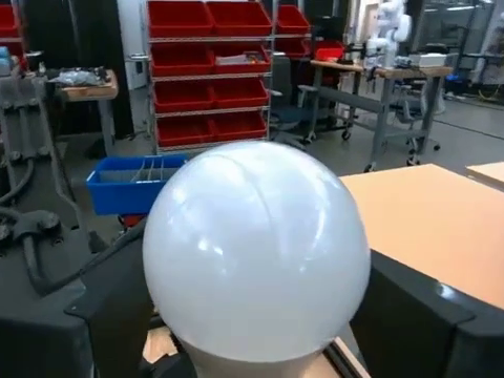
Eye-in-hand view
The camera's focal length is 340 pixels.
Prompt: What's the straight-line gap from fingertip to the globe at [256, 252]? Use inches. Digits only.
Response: 1.8

